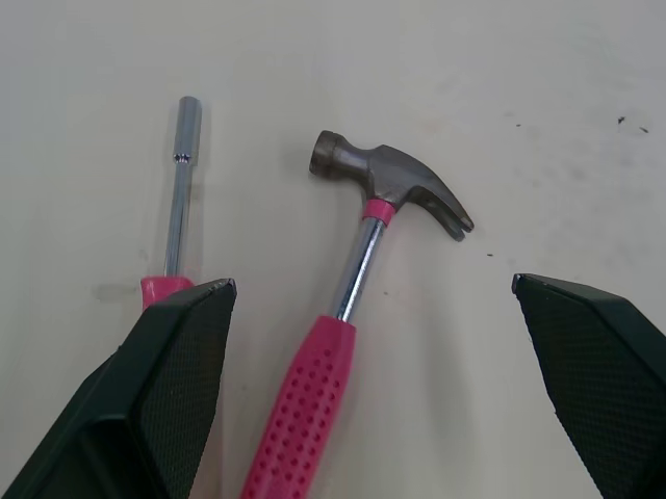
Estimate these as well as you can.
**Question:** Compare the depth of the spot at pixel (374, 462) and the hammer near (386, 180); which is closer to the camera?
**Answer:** The spot at pixel (374, 462), I think.

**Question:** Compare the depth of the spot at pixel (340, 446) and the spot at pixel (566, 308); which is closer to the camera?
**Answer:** The spot at pixel (566, 308), I think.

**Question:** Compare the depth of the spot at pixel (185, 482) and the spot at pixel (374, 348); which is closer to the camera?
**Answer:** The spot at pixel (185, 482), I think.

